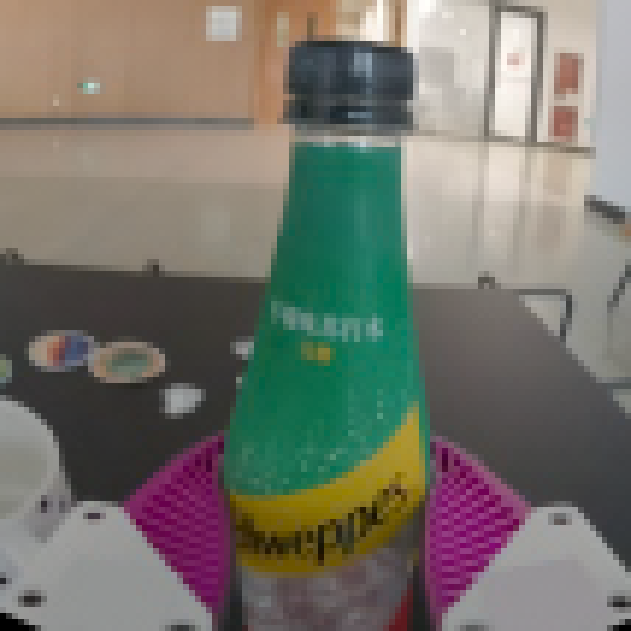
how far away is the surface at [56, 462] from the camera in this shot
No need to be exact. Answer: roughly 18 centimeters
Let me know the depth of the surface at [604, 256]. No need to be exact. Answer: roughly 220 centimeters
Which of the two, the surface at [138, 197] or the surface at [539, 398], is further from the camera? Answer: the surface at [138, 197]
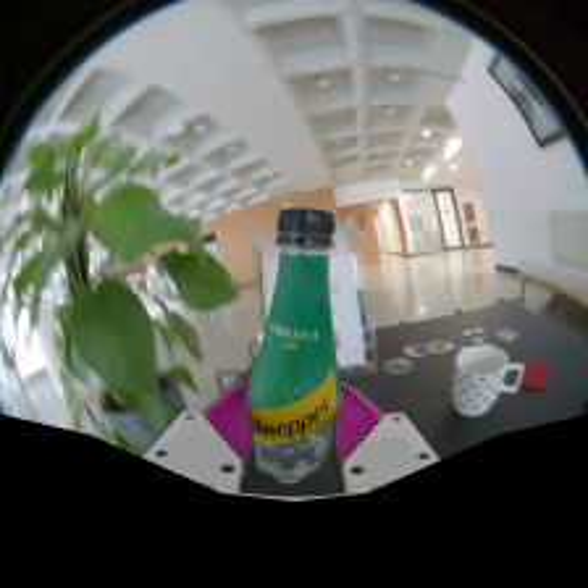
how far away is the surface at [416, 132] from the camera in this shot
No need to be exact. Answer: roughly 367 centimeters
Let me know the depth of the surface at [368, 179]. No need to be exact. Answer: roughly 669 centimeters
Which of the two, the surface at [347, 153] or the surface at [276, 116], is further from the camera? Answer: the surface at [347, 153]
